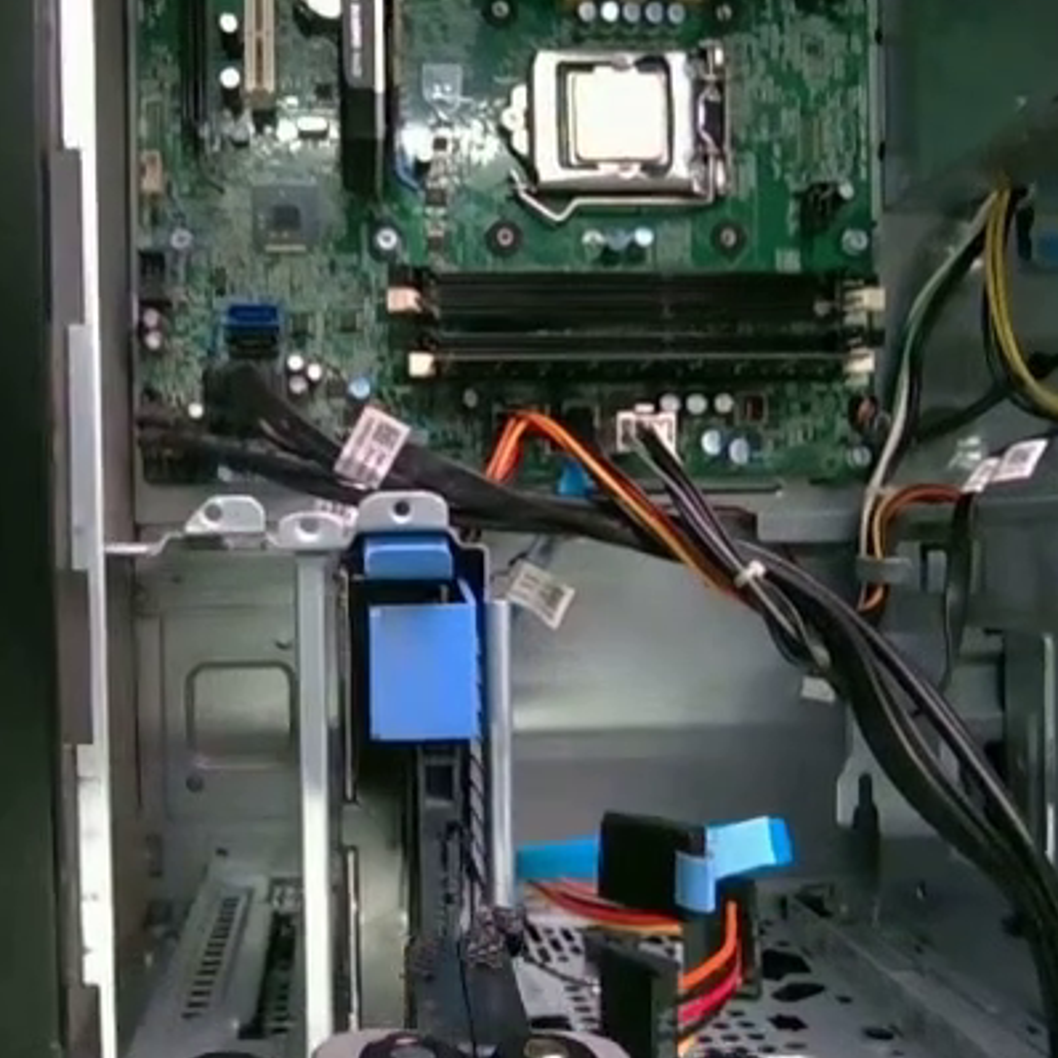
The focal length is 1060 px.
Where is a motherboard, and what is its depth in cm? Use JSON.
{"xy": [477, 168], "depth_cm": 34.4}
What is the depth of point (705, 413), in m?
0.347
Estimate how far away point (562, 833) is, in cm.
36.7
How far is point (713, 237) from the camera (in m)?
0.348
